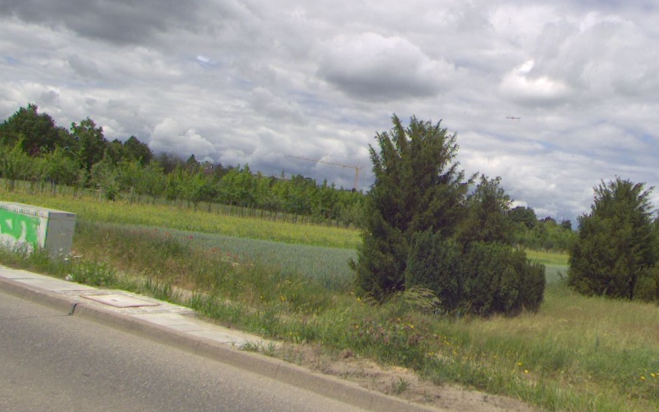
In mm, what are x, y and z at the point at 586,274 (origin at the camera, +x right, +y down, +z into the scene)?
(11164, 2844, 28359)

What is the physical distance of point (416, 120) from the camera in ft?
63.2

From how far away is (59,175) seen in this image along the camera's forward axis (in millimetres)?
65512

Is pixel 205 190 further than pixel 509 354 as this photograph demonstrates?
Yes

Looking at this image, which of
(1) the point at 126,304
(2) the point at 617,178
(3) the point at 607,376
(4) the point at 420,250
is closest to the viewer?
(1) the point at 126,304

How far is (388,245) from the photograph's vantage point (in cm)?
1857

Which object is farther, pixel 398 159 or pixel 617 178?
pixel 617 178

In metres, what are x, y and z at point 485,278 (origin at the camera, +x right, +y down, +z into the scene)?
(4.33, 1.92, 18.40)

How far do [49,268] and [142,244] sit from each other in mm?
10815

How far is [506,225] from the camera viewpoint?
21.9m

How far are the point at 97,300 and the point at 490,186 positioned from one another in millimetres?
16153

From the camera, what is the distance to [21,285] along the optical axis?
8.70 meters

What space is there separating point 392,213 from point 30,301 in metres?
11.9

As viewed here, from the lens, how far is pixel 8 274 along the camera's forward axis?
9.51 meters

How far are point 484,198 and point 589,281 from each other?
928cm

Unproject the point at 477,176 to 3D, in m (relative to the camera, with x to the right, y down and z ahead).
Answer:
(4.26, -0.82, 19.24)

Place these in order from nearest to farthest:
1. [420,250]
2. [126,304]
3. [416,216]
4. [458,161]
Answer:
[126,304] < [420,250] < [416,216] < [458,161]

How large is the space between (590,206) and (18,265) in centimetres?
2761

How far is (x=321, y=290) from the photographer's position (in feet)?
58.2

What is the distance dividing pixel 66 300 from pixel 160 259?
12074 millimetres

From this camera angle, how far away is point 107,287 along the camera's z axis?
921cm

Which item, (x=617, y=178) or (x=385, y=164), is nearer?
(x=385, y=164)

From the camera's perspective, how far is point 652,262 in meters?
31.4
